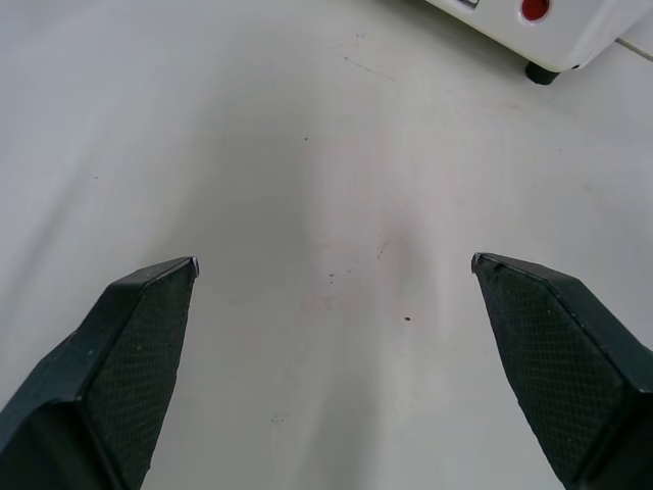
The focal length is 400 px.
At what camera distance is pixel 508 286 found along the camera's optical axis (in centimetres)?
8.5

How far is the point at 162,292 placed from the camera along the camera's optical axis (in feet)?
0.26

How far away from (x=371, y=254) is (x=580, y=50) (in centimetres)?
14.0

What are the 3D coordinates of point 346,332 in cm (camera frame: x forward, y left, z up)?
(13.7, -0.8, -3.0)

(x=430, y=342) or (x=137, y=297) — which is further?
(x=430, y=342)

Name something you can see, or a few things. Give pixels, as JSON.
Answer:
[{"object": "red knob", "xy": [533, 9]}]

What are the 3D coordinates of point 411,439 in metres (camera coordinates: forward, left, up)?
(0.122, -0.028, -0.060)

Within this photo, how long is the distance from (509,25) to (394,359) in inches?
6.70

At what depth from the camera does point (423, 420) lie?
0.12 meters

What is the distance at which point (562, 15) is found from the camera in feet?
0.59

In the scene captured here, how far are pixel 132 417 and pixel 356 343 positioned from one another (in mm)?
82

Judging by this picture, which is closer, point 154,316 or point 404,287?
point 154,316

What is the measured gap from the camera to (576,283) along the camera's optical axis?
7.1 cm

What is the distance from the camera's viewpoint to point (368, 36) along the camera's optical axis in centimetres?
22.0

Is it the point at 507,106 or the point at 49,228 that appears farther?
the point at 507,106

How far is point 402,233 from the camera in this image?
159mm

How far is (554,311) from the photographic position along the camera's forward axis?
6.9 centimetres

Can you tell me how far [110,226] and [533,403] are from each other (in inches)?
5.46
